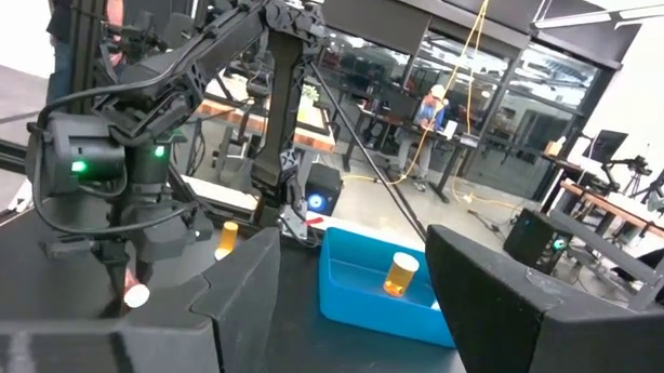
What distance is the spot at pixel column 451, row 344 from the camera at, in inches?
The depth is 21.6 in.

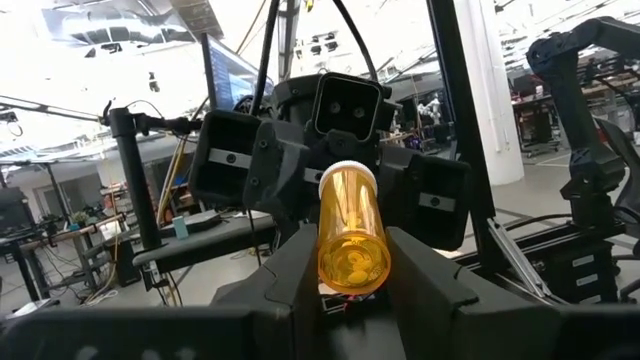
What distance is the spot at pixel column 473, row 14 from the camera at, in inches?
The depth is 136.1 in.

